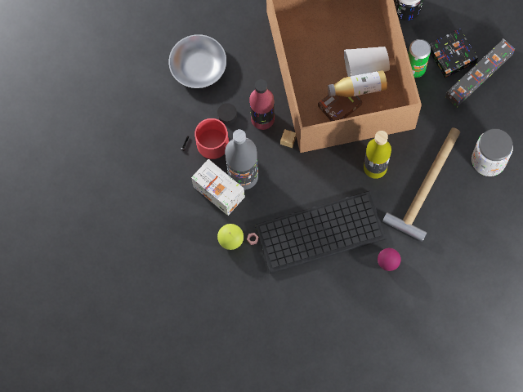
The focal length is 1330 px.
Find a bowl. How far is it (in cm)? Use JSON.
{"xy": [197, 61], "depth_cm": 346.1}
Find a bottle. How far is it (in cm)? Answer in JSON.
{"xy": [242, 160], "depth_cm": 316.6}
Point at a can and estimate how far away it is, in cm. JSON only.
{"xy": [419, 56], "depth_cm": 331.3}
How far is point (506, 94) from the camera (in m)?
3.422
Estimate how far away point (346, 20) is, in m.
3.488
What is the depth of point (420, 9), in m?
3.461
